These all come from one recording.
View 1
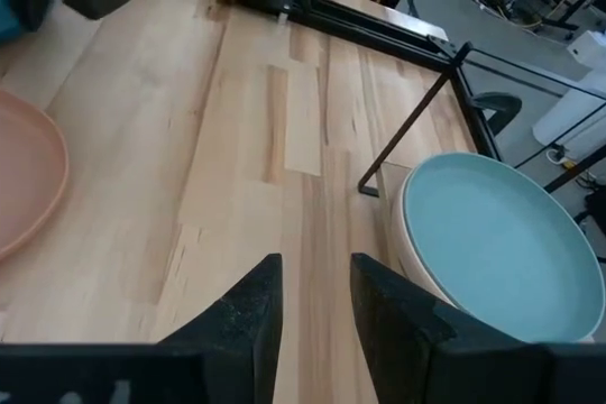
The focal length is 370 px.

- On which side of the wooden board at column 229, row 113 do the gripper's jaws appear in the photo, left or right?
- Right
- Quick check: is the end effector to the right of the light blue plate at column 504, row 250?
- No
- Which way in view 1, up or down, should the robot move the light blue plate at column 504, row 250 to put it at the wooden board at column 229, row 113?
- Up
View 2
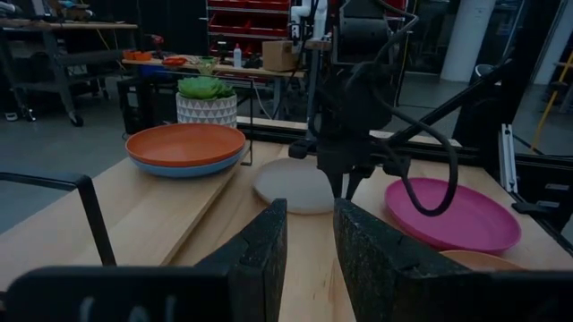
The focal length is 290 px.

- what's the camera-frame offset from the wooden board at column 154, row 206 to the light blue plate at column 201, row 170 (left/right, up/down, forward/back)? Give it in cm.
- 4.6 cm to the right / 4.7 cm up / 6.0 cm forward
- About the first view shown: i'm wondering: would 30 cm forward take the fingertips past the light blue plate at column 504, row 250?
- Yes
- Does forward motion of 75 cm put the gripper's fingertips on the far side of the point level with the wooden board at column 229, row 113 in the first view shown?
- Yes
